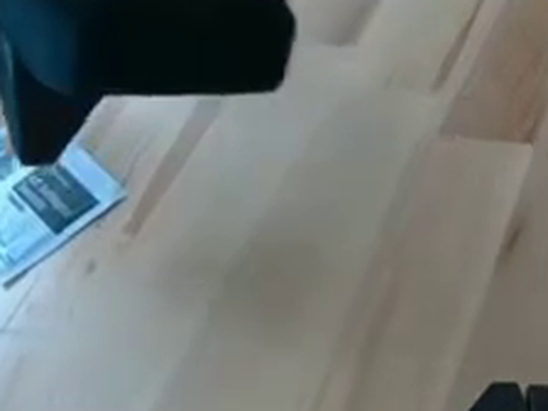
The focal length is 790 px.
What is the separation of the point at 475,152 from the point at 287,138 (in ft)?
0.254

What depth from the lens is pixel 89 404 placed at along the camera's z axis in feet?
0.882

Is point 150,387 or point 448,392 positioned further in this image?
point 150,387

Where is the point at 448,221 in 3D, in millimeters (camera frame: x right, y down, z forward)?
(60, 5, 268)

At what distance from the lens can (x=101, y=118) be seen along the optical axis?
0.371 metres

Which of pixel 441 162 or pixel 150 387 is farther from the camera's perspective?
pixel 441 162

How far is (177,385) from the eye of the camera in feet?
0.860

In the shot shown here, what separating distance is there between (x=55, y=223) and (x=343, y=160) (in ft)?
0.377

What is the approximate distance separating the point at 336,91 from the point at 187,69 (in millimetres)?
148

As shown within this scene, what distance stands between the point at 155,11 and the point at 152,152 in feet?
0.535

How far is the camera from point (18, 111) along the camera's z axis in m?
0.275

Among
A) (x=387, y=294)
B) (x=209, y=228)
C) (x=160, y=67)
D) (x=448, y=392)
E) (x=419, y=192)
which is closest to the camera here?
(x=160, y=67)

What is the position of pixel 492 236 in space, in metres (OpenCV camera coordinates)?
(0.073, 0.010, 0.258)

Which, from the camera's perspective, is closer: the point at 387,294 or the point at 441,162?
the point at 387,294

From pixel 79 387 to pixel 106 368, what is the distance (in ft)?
0.034

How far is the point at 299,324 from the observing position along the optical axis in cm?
26.1

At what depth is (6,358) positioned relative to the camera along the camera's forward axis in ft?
0.966

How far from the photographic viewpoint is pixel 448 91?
1.023 feet

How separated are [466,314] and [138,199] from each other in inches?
5.65

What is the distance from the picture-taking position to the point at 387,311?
0.253 meters

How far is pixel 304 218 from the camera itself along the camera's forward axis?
0.291 m

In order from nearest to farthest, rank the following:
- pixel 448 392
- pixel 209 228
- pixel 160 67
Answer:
pixel 160 67
pixel 448 392
pixel 209 228

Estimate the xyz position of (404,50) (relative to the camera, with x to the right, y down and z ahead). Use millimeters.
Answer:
(55, -65, 338)
